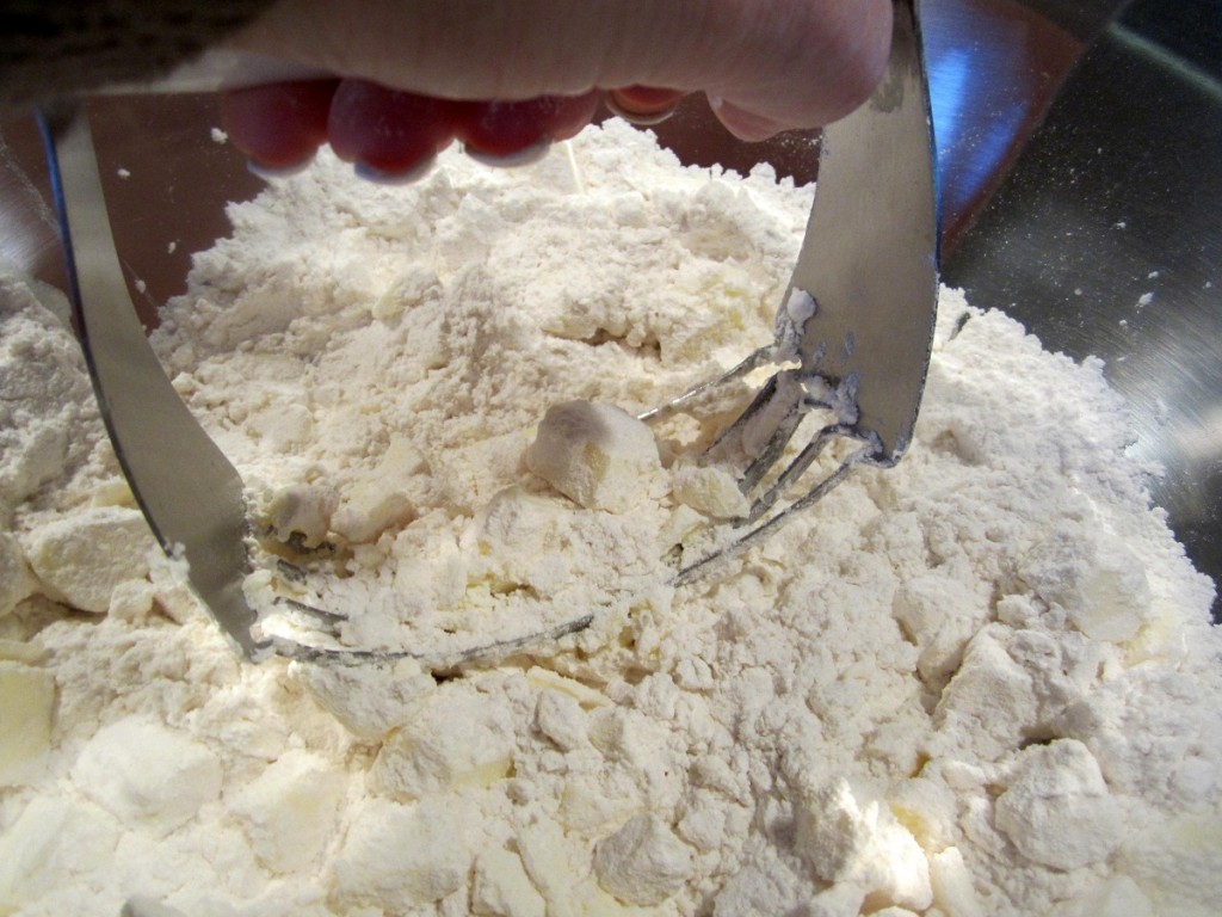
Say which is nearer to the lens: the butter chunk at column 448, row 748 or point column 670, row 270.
butter chunk at column 448, row 748

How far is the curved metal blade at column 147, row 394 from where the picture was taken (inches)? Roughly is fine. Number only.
6

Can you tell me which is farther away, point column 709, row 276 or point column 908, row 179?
point column 709, row 276

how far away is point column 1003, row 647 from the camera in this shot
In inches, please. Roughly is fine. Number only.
7

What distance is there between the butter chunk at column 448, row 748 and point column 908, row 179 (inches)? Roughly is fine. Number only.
4

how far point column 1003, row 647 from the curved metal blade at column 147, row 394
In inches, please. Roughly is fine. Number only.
5

